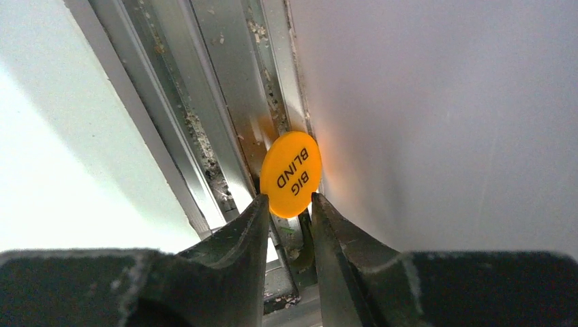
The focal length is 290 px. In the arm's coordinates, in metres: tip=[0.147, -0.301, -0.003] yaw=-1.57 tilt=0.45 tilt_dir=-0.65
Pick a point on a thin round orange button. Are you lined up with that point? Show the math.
Thin round orange button: pixel (292, 163)
Going straight down, the gripper lands at: (284, 185)
Error right in the image ≈ 0.006 m
Error up in the image ≈ 0.009 m
Image right, in the arm's axes = (cos(yaw), sin(yaw)) = (cos(-1.57), sin(-1.57)) = (0.001, -1.000)
Image up, in the arm's axes = (-sin(yaw), cos(yaw)) = (1.000, 0.001)
Move = error right × image right + error up × image up = 0.006 × (0.001, -1.000) + 0.009 × (1.000, 0.001) = (0.009, -0.006) m
Target = tip + move = (0.147, -0.301) + (0.009, -0.006) = (0.156, -0.307) m
Distance to move = √(0.009² + (-0.006)²) = 0.011 m
Lined up (within 0.02 m)? 0.011 < 0.02, so yes
